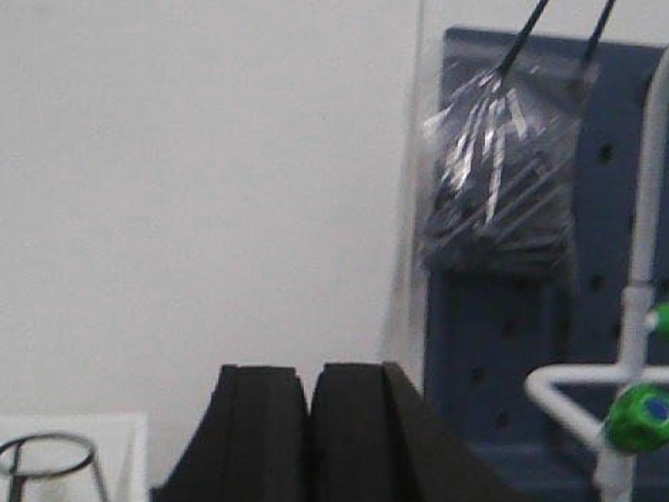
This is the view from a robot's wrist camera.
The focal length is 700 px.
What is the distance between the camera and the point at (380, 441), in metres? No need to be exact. 0.10
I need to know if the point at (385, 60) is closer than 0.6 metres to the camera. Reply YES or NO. NO.
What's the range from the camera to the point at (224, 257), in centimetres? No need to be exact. 78
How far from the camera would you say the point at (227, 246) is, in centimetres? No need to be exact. 78
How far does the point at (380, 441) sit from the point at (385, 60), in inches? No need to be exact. 29
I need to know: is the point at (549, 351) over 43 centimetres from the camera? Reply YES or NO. YES.
